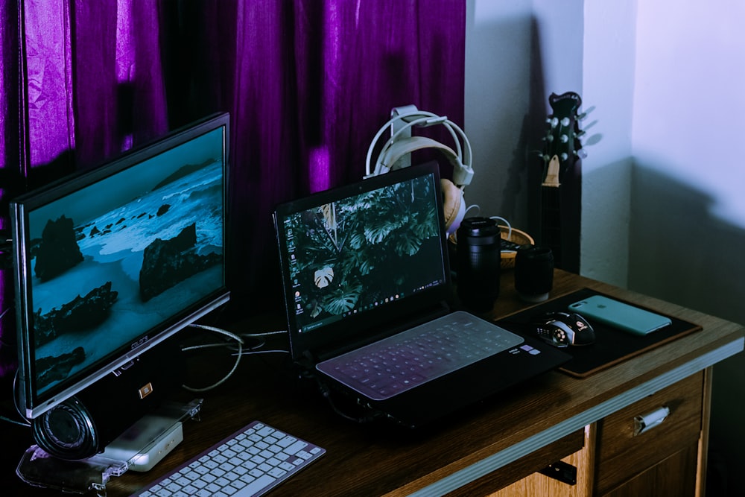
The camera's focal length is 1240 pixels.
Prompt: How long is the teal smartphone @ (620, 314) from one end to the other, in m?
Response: 0.147 metres

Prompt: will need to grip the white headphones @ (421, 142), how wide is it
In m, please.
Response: 0.170 metres

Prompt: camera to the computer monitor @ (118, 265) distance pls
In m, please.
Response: 1.448 metres

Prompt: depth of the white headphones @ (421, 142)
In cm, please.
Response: 188.0 centimetres

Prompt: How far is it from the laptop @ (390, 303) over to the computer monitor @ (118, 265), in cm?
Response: 40.5 centimetres

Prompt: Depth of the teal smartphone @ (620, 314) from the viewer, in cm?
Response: 177.7 centimetres

